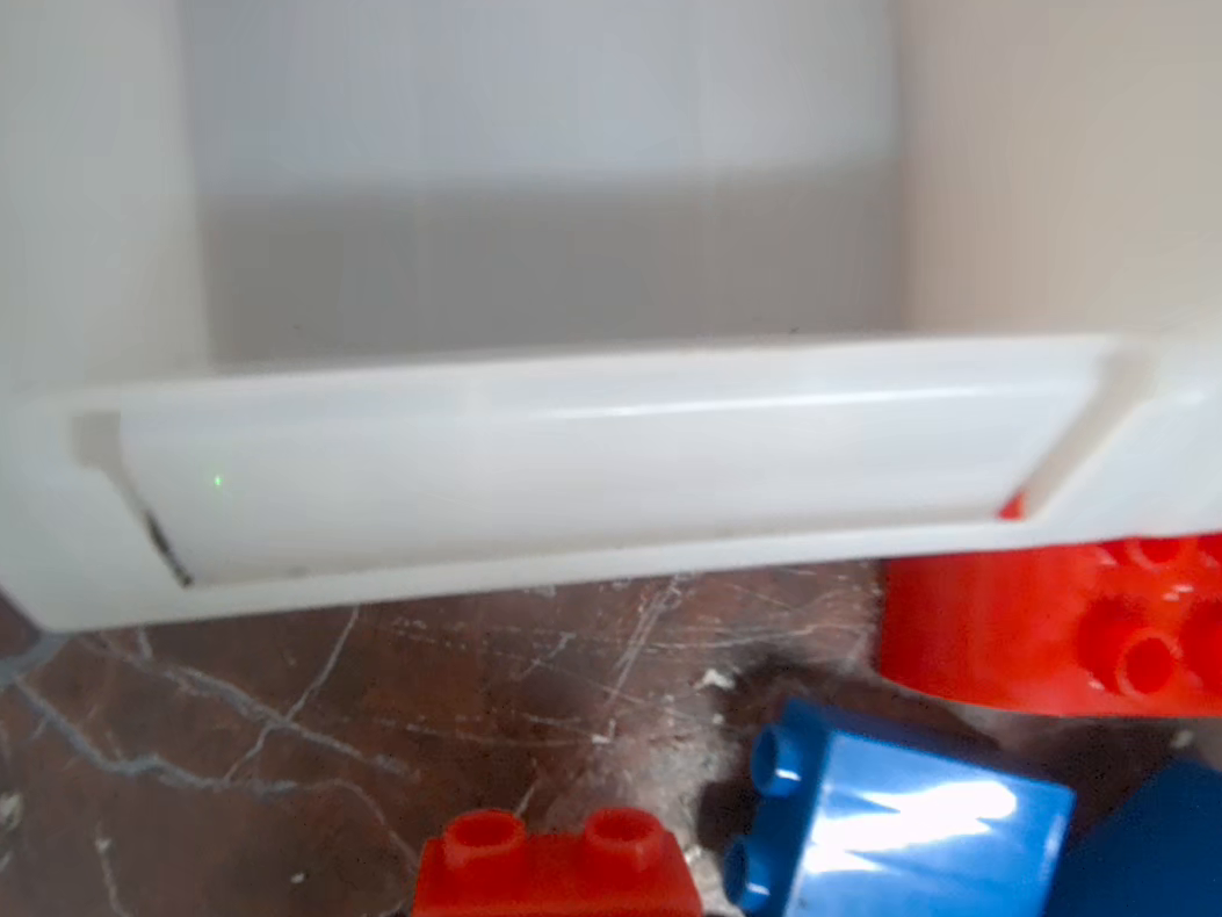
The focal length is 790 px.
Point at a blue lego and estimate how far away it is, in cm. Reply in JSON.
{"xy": [887, 874], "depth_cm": 10.9}
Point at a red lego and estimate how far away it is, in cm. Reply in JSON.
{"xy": [1127, 627], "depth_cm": 10.3}
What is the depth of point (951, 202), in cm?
10.4
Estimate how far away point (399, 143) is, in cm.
10.6
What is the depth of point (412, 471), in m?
0.072
